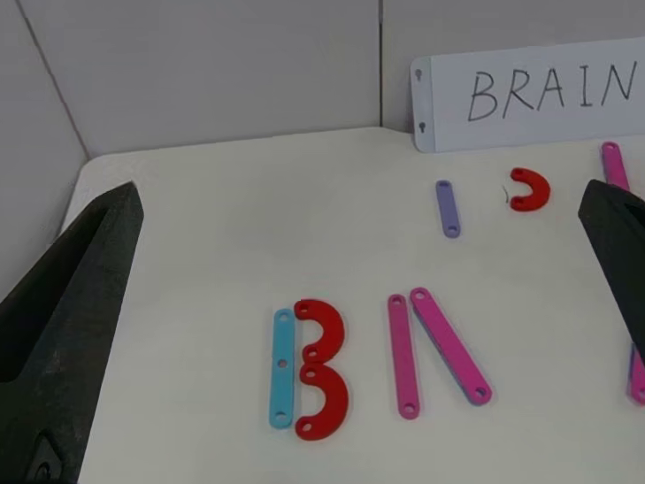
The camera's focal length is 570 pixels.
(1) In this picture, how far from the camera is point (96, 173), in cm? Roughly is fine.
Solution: 72 cm
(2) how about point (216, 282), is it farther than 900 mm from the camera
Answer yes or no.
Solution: No
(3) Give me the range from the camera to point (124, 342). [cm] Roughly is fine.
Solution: 56 cm
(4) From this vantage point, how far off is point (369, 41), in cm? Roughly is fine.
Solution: 65 cm
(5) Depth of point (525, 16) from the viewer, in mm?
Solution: 643 mm
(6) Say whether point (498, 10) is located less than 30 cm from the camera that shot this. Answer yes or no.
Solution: No
